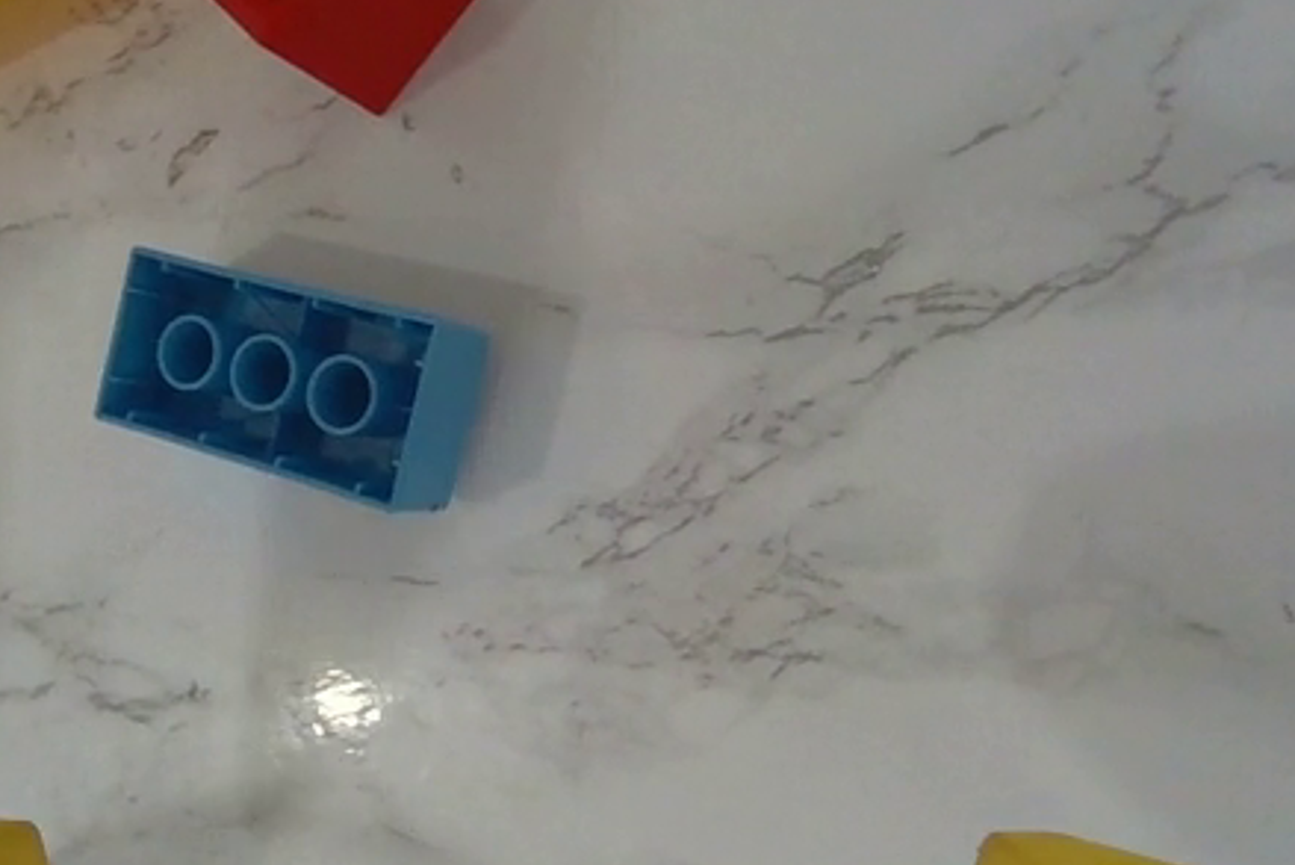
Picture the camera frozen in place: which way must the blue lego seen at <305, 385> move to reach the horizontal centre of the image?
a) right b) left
a)
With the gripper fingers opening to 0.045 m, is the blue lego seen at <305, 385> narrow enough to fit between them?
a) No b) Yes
b)
